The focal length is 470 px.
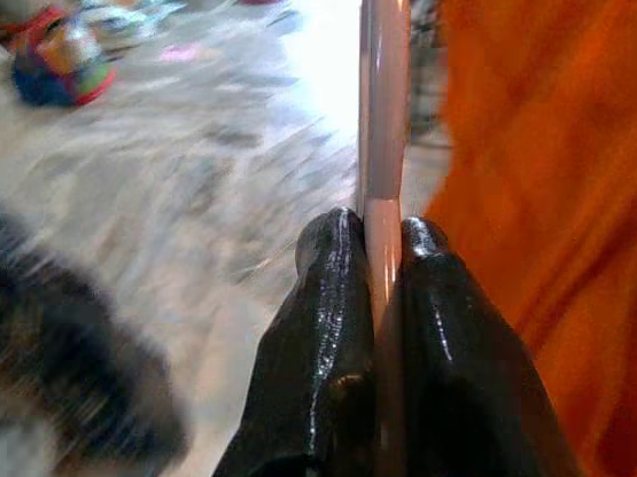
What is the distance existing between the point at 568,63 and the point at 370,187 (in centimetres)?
17.4

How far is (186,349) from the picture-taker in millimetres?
910

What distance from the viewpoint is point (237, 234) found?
1112mm

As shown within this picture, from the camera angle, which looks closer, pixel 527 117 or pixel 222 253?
pixel 527 117

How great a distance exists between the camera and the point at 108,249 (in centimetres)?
107.9

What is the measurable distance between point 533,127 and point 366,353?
0.214 m

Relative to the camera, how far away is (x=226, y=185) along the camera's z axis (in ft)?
4.042

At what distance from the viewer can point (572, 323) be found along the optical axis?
227 mm

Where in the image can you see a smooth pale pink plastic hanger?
(382, 94)

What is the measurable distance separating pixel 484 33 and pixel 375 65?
0.219 m

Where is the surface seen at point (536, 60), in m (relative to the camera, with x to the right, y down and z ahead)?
(0.109, -0.089, 0.227)

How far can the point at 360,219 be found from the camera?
0.090 meters

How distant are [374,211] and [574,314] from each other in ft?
0.618

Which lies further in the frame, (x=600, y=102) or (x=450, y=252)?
(x=600, y=102)

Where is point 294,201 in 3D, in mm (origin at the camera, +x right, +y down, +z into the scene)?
(-60, -95, 1190)

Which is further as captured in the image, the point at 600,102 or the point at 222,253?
the point at 222,253

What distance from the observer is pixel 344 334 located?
62mm

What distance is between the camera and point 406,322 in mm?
71
